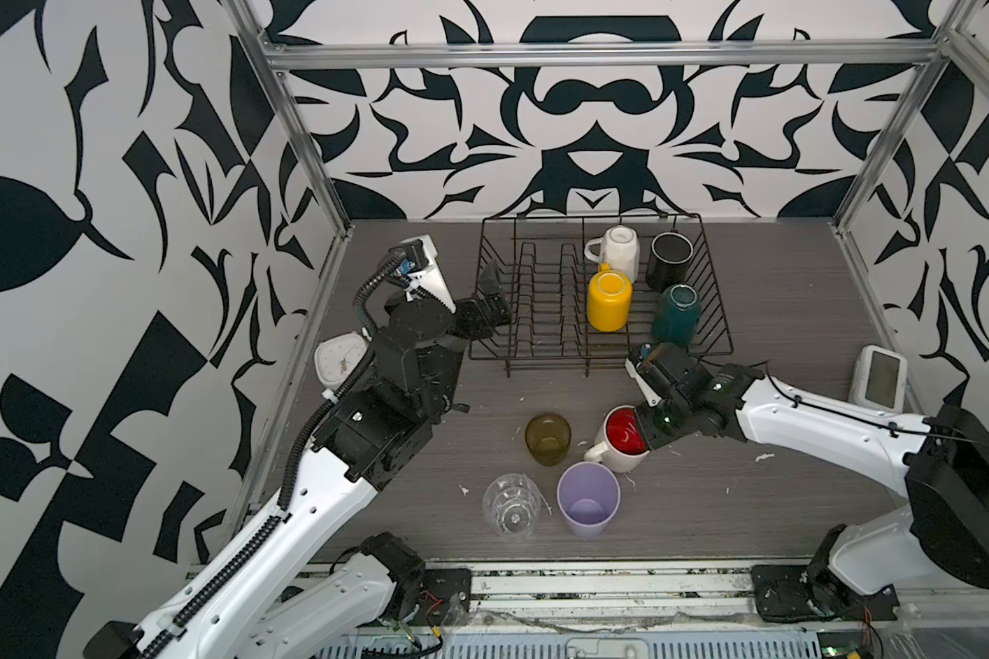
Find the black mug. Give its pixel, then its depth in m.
(671, 253), 1.018 m
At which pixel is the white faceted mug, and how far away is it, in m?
(620, 245), 1.012 m
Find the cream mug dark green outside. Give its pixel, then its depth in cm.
(679, 304), 92.1 cm
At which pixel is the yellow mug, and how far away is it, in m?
(610, 290), 0.958 m
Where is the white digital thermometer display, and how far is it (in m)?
(873, 373), 0.933 m
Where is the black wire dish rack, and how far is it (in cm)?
(604, 286), 96.0 cm
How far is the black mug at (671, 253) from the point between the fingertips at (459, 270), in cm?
47.0
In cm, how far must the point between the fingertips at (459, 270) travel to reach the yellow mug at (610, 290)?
34.3
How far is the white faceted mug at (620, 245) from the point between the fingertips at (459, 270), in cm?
40.2
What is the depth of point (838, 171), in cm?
117.5
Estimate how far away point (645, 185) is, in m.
1.21
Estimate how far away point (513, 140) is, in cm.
112.0
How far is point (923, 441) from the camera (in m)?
0.47
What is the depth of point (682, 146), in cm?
113.0
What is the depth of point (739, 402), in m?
0.59
